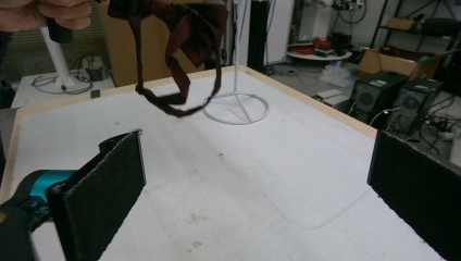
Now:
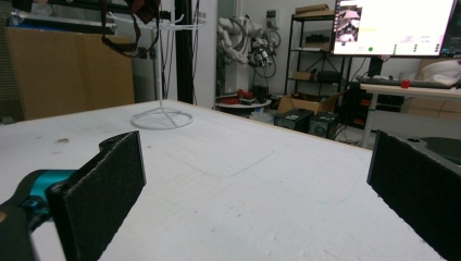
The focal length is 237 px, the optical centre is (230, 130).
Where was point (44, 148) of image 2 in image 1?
hidden
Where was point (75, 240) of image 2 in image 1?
on the gripper
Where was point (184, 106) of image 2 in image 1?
[259, 82]
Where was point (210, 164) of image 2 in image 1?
[290, 200]
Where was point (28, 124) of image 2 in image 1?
[108, 101]
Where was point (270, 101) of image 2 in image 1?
[350, 54]
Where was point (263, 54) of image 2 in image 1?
out of view
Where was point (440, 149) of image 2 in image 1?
out of view
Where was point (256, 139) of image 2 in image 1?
[346, 158]
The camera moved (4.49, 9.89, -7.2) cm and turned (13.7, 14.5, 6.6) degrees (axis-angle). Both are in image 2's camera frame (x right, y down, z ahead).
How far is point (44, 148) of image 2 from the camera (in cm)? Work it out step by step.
Same point in image 1: hidden, so can't triangulate
Depth ≈ 38.1 cm
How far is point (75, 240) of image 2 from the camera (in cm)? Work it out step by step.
Same point in image 1: it moves with the camera, so can't triangulate
Depth ≈ 5.4 cm
